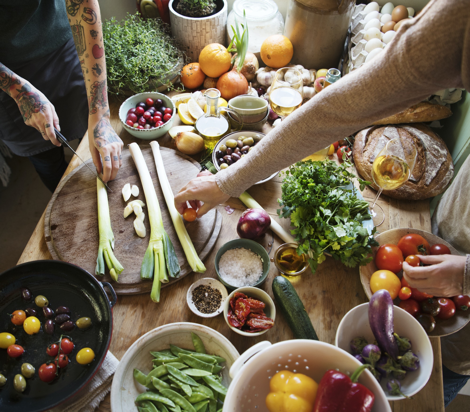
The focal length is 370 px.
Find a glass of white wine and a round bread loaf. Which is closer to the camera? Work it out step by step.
Glass of white wine: pixel (393, 167), depth ≈ 83.7 cm
Round bread loaf: pixel (424, 164), depth ≈ 93.8 cm
Depths: 83.7 < 93.8
Answer: glass of white wine
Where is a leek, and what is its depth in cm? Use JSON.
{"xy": [158, 236], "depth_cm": 86.1}
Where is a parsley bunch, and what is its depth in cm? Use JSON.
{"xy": [326, 213], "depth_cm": 80.0}
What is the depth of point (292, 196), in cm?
84.0
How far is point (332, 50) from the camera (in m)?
1.220
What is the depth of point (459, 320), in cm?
72.7
